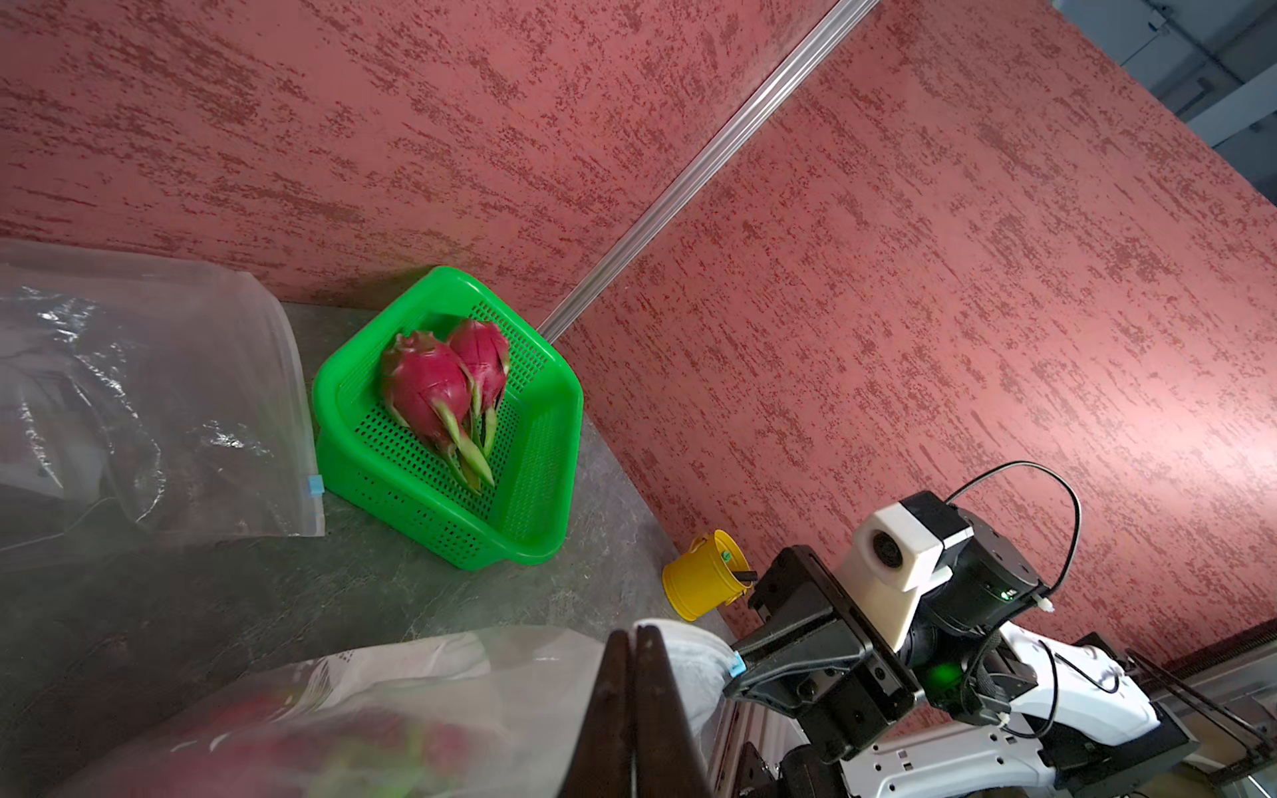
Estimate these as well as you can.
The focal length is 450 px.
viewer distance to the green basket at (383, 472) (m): 0.355
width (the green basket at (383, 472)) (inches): 10.6
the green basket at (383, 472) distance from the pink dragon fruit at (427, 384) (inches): 5.5
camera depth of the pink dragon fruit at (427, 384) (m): 0.475
